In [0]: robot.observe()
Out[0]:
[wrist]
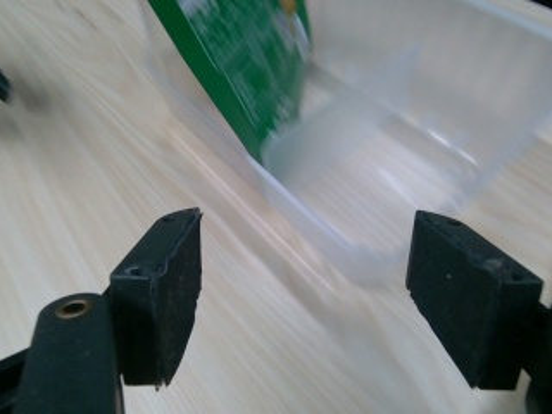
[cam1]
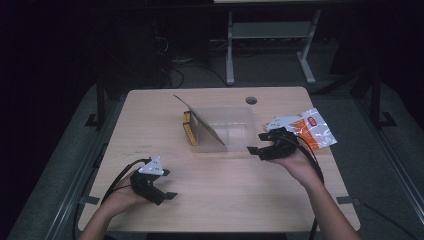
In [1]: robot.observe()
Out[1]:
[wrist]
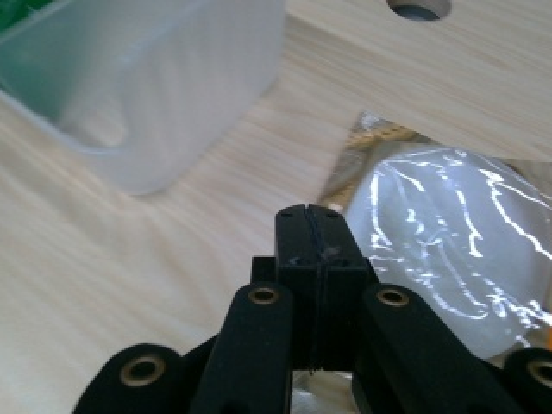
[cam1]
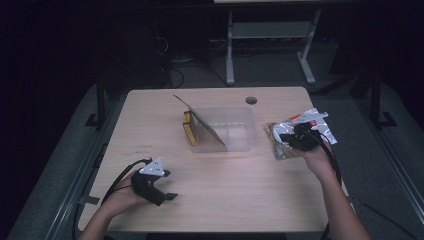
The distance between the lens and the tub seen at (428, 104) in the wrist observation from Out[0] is 26.4 cm.
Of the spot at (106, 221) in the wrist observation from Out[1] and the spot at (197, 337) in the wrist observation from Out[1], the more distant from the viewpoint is the spot at (106, 221) in the wrist observation from Out[1].
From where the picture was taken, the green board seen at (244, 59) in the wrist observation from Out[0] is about 19.5 cm away.
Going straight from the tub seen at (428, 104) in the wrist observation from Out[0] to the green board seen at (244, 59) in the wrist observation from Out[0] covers 14.2 cm.
